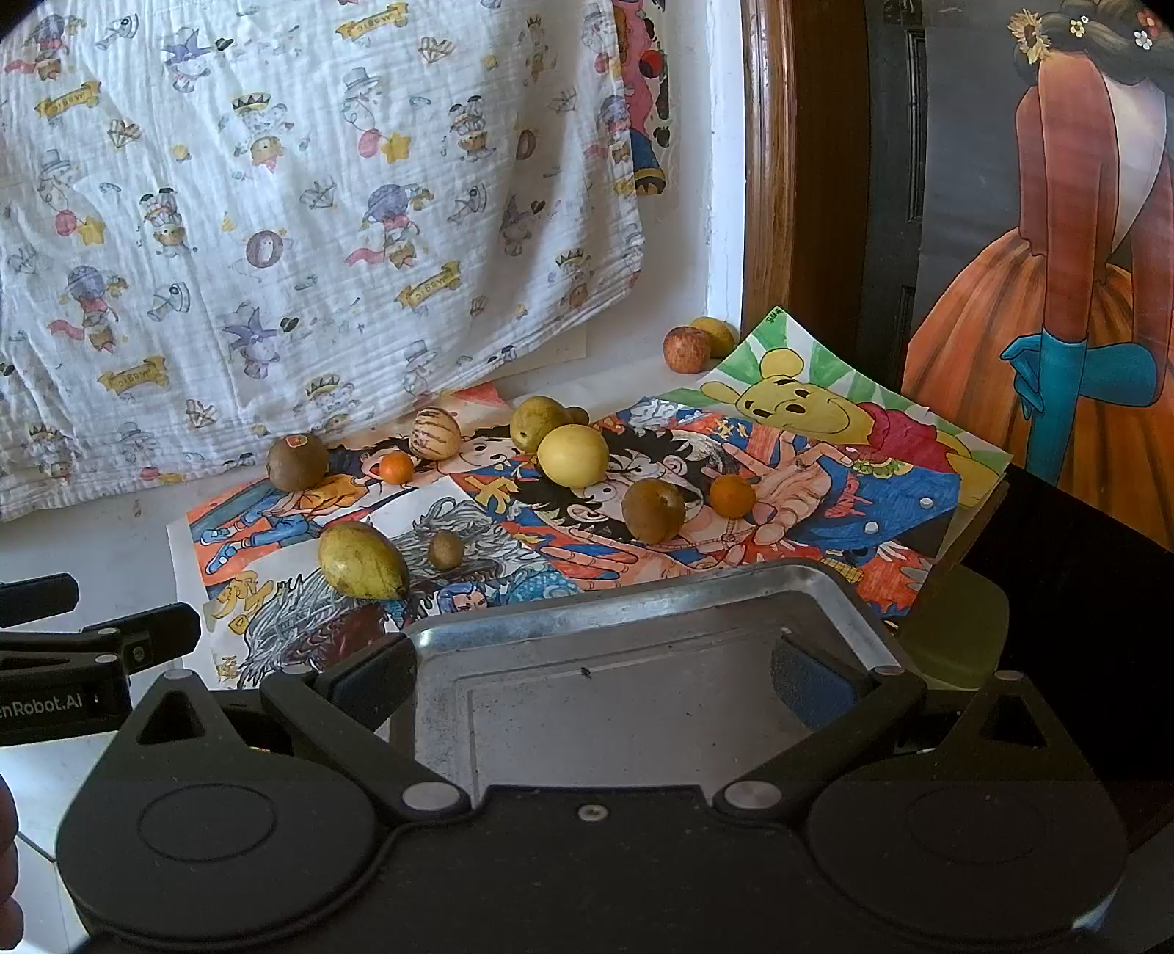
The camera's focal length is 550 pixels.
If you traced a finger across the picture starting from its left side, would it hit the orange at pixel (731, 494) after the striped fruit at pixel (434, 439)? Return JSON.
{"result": "yes"}
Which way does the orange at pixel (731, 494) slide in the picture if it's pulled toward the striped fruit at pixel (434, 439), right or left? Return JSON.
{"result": "left"}
